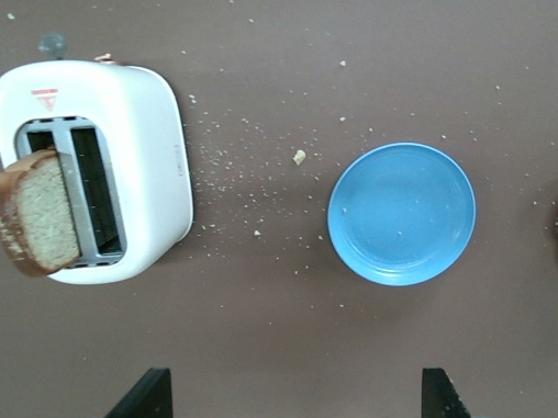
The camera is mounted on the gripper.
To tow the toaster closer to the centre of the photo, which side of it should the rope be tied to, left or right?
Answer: Right.
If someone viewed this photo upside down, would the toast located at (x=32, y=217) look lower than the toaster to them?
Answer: No.
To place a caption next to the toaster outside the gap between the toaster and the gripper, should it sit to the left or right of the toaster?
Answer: Left.
